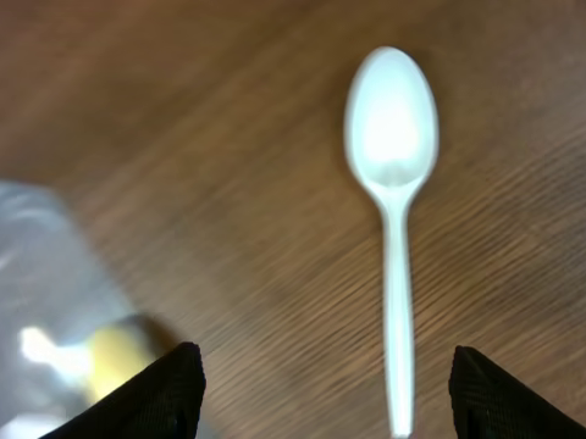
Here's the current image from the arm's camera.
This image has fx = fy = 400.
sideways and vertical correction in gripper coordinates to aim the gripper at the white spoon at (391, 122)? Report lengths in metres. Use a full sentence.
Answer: The gripper should go 0.028 m to the right and 0.037 m up.
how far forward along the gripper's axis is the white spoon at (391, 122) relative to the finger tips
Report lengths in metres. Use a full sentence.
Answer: The fingertips would draw even with the white spoon at (391, 122) after a forward move of 0.102 m.
